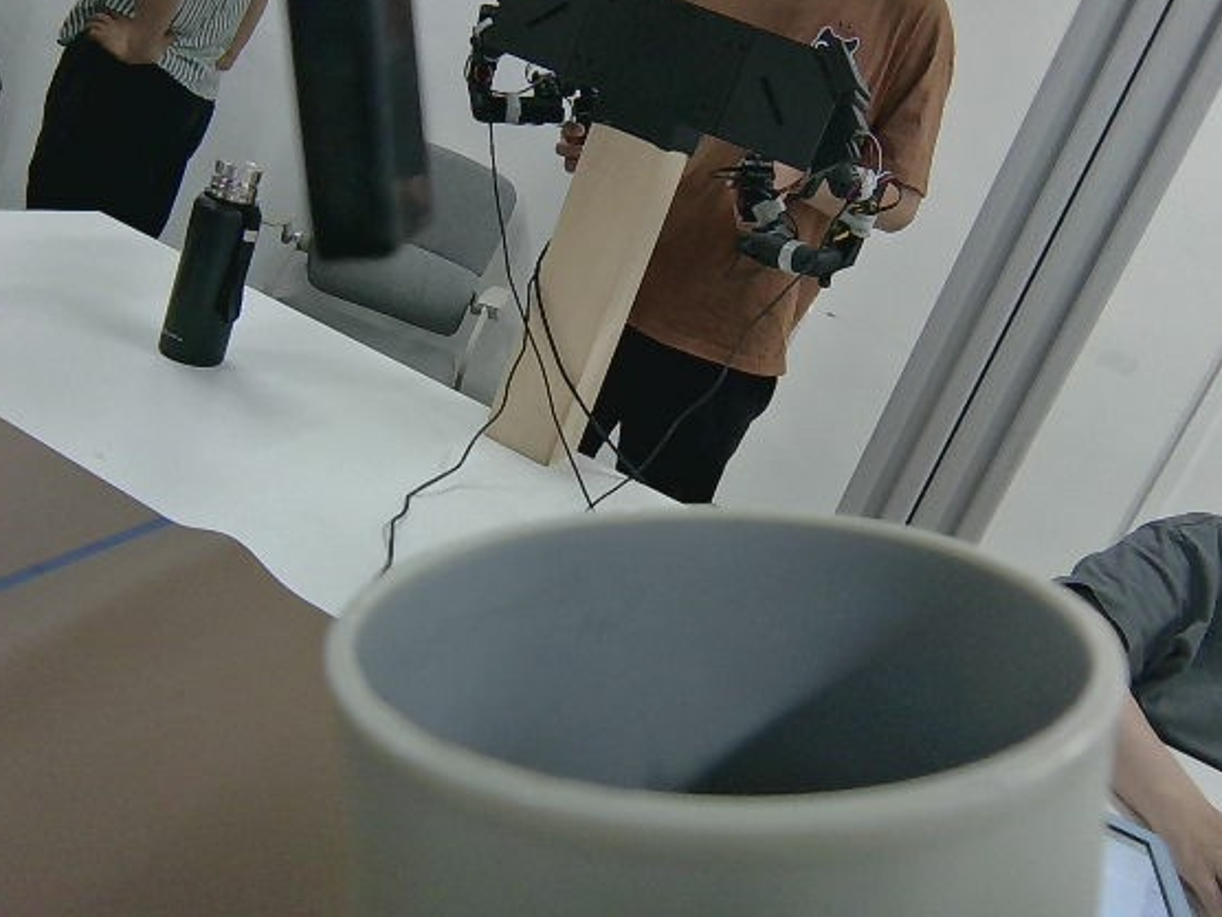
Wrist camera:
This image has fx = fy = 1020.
How long would the bottle at x=207, y=269 be if I held it up to a ruler?
22.7 centimetres.
Distance of the bottle at x=207, y=269 from the lens?
108.1 centimetres.
will need to grip the bottle at x=207, y=269, how wide is it
6.9 centimetres.
